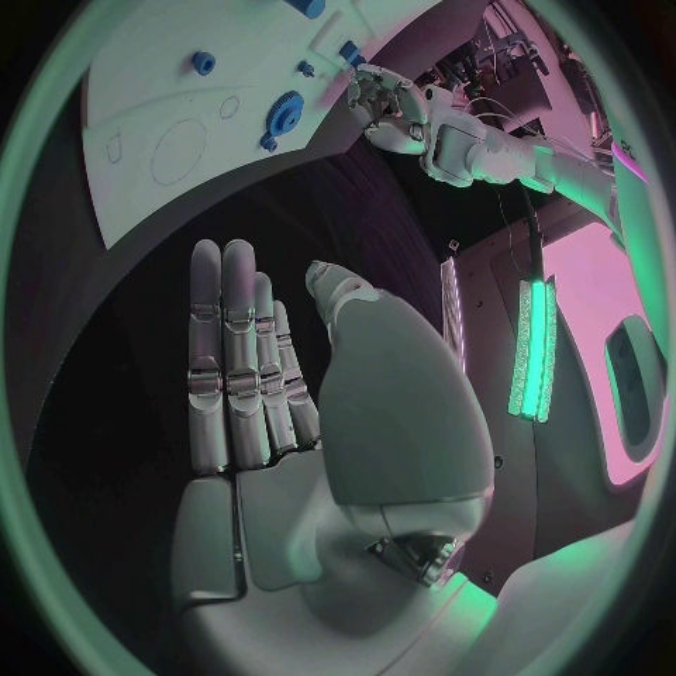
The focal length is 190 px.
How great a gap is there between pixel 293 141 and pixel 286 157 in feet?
0.143

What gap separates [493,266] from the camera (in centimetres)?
183.5

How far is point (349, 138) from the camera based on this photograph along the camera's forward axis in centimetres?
52.9

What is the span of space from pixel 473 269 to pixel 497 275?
393 mm

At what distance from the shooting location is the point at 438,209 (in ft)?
7.306

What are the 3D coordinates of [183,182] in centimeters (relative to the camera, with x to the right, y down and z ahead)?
(-17.1, -14.4, 15.0)

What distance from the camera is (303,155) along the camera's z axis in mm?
385

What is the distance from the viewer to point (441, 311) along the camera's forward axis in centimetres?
223.3

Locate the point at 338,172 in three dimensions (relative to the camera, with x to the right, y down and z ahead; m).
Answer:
(0.046, -1.013, 1.243)

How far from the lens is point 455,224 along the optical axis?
2.256 metres

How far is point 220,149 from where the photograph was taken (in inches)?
6.41

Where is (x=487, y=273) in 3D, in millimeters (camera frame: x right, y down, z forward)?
(1949, -649, 1870)

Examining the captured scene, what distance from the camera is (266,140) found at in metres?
0.210

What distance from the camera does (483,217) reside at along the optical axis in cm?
206.0
